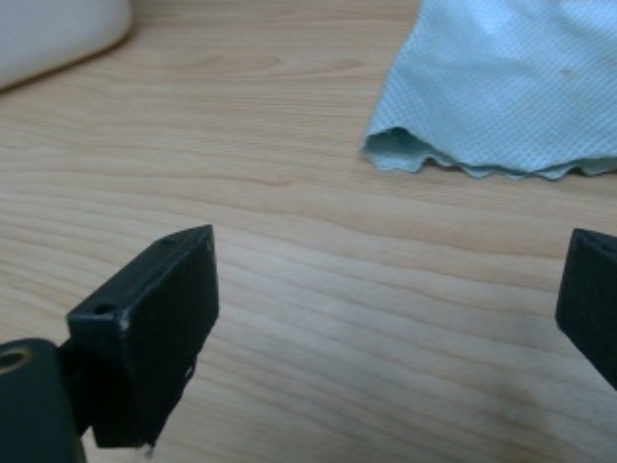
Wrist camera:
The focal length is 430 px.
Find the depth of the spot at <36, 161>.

0.235 m

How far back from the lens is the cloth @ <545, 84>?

0.176 m

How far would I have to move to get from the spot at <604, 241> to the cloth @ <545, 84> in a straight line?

0.127 m

